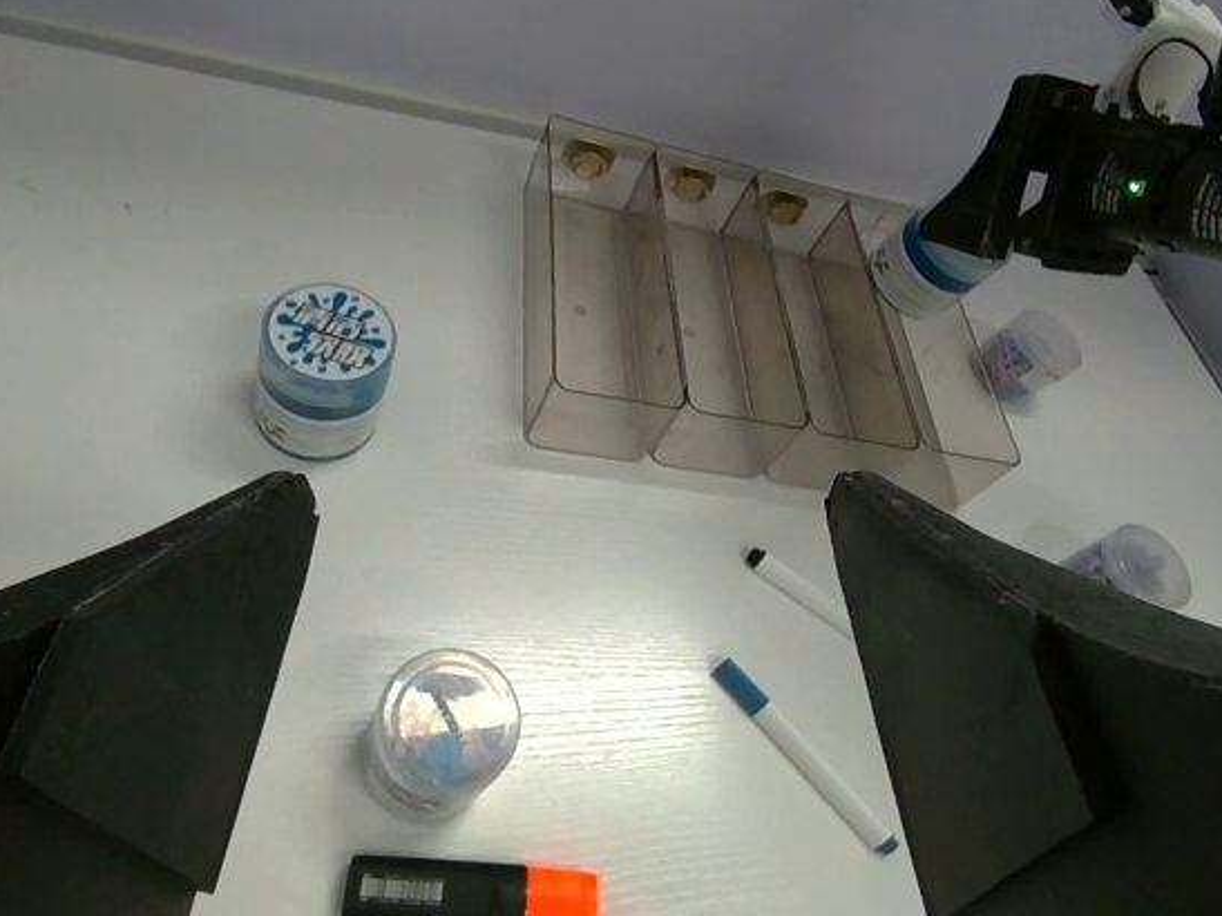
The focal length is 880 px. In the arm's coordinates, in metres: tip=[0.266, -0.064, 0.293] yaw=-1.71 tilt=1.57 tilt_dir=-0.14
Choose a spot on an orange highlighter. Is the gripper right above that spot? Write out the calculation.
Orange highlighter: at (385, 883)
Spot straight below the gripper: (362, 842)
Gap right in the picture ≈ 0.010 m
Gap up in the picture ≈ -0.016 m
Picture right, in the arm's axes = (cos(yaw), sin(yaw)) = (cos(-1.71), sin(-1.71)) = (-0.139, -0.990)
Picture up, in the arm's axes = (-sin(yaw), cos(yaw)) = (0.990, -0.139)
Move = gap right × picture right + gap up × picture up = 0.010 × (-0.139, -0.990) + (-0.016) × (0.990, -0.139) = (-0.017, -0.008) m
Goal = tip + move = (0.266, -0.064) + (-0.017, -0.008) = (0.249, -0.072) m
Distance to move = √((-0.017)² + (-0.008)²) = 0.019 m
Lined up (within 0.02 m)? 0.019 < 0.02, so yes
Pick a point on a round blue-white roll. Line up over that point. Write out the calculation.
Round blue-white roll: at (325, 336)
Spot straight below the gripper: (362, 842)
Gap right in the picture ≈ -0.060 m
Gap up in the picture ≈ 0.204 m
Picture right, in the arm's axes = (cos(yaw), sin(yaw)) = (cos(-1.71), sin(-1.71)) = (-0.139, -0.990)
Picture up, in the arm's axes = (-sin(yaw), cos(yaw)) = (0.990, -0.139)
Move = gap right × picture right + gap up × picture up = -0.060 × (-0.139, -0.990) + 0.204 × (0.990, -0.139) = (0.210, 0.031) m
Goal = tip + move = (0.266, -0.064) + (0.210, 0.031) = (0.476, -0.033) m
Distance to move = √(0.210² + 0.031²) = 0.212 m
Lined up already (within 0.02 m)? 0.212 ≥ 0.02, so no
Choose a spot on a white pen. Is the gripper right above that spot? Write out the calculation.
White pen: at (733, 680)
Spot straight below the gripper: (362, 842)
Gap right in the picture ≈ 0.177 m
Gap up in the picture ≈ 0.088 m
Picture right, in the arm's axes = (cos(yaw), sin(yaw)) = (cos(-1.71), sin(-1.71)) = (-0.139, -0.990)
Picture up, in the arm's axes = (-sin(yaw), cos(yaw)) = (0.990, -0.139)
Move = gap right × picture right + gap up × picture up = 0.177 × (-0.139, -0.990) + 0.088 × (0.990, -0.139) = (0.063, -0.187) m
Goal = tip + move = (0.266, -0.064) + (0.063, -0.187) = (0.329, -0.251) m
Distance to move = √(0.063² + (-0.187)²) = 0.197 m
Lined up (within 0.02 m)? 0.197 ≥ 0.02, so no
